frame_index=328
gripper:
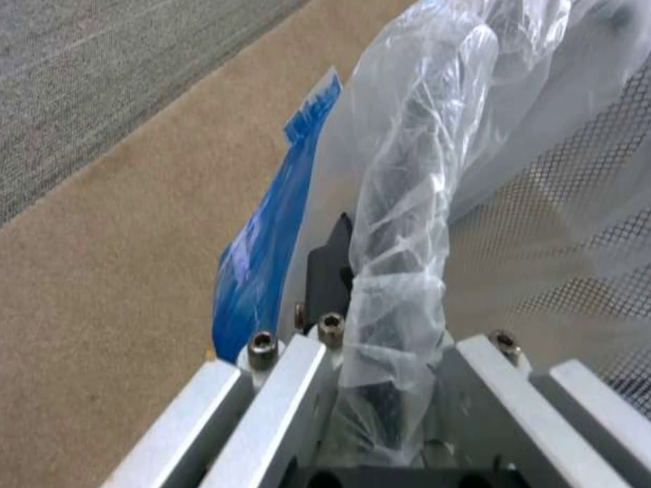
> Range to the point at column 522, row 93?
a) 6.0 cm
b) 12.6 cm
b
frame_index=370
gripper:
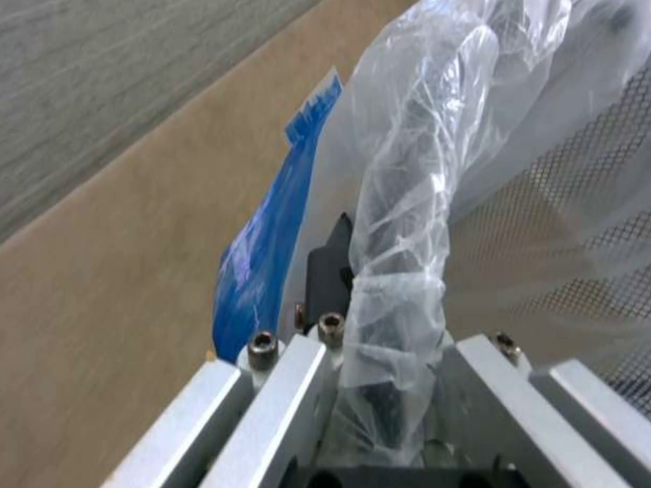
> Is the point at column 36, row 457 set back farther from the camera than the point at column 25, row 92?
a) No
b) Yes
a
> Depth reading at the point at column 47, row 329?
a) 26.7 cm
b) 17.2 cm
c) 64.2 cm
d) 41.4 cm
d
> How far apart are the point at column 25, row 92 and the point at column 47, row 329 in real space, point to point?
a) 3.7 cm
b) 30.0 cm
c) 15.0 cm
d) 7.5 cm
b
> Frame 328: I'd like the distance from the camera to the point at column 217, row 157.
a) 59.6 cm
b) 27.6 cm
a
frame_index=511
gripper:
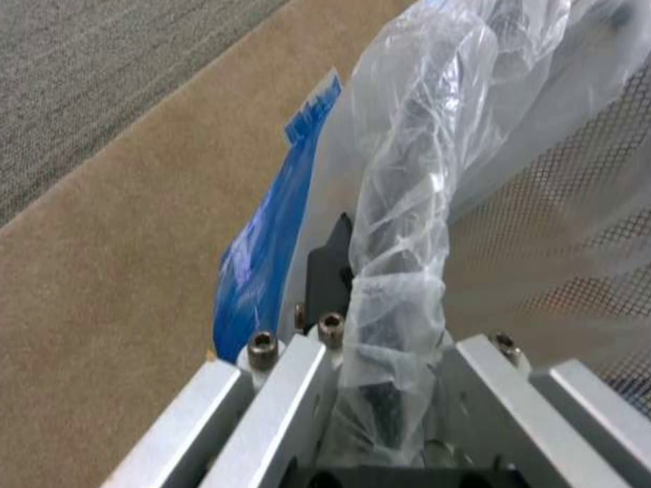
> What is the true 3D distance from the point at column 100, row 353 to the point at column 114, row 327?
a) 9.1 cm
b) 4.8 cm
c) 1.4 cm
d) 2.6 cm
d
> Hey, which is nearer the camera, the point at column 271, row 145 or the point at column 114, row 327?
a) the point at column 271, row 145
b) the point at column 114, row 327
b
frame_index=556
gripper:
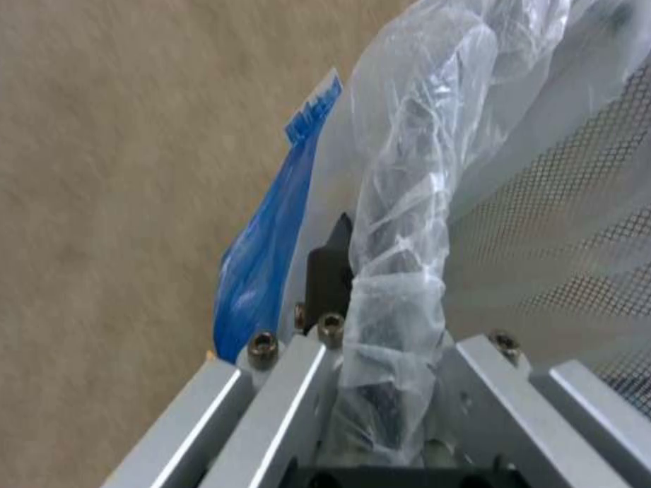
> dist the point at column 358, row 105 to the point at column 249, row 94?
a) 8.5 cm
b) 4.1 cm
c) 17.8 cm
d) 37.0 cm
d
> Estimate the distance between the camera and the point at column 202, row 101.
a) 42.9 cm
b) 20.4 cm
a
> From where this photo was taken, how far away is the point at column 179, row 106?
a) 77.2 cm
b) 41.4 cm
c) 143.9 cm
b
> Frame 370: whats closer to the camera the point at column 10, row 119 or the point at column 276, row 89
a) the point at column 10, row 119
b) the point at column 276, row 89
a
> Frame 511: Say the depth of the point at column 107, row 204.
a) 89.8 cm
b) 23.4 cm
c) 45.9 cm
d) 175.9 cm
c
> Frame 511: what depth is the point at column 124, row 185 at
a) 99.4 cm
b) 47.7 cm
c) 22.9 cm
b
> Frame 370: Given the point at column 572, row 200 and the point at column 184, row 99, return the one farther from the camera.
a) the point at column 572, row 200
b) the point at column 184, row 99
b
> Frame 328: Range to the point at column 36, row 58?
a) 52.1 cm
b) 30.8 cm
a
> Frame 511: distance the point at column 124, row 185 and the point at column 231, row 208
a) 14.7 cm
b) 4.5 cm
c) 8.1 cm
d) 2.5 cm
a
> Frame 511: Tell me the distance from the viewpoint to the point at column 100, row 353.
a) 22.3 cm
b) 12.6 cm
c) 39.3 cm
c
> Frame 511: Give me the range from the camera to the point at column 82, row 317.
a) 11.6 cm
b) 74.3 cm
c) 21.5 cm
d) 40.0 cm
d
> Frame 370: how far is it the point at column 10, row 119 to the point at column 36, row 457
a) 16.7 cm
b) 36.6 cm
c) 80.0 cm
b
